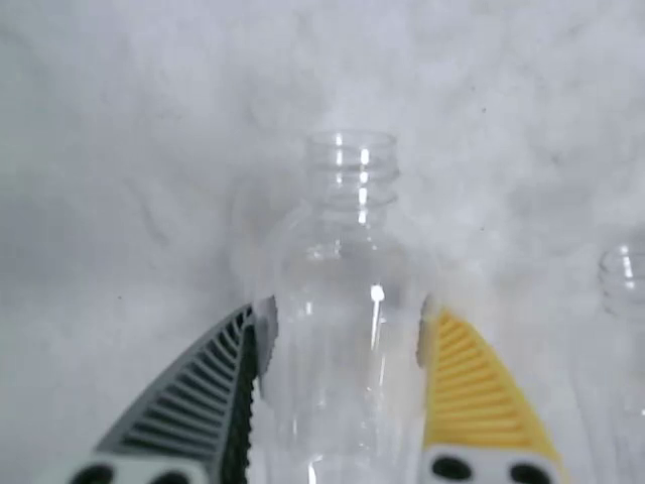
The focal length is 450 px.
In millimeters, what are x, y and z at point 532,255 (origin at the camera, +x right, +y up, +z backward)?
(58, -4, -126)

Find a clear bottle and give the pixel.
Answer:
(347,242)

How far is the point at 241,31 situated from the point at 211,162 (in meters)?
0.032

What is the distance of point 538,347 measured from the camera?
13.6 centimetres

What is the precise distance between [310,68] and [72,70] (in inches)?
2.24

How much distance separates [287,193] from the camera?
0.123m

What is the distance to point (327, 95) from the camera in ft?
0.366

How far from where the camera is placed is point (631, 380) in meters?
0.146

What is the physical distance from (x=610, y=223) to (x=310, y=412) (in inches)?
3.93

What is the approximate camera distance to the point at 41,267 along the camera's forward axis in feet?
0.413

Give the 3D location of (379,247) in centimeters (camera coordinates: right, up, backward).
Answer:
(1.6, -0.1, -13.3)

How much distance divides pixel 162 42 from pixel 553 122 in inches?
3.82

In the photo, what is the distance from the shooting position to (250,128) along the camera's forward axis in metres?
0.114

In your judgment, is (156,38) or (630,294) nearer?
(156,38)

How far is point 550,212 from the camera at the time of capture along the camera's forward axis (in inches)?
4.80

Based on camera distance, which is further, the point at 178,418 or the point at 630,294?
the point at 630,294

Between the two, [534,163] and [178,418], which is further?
[534,163]

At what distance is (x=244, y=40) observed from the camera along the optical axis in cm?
10.7
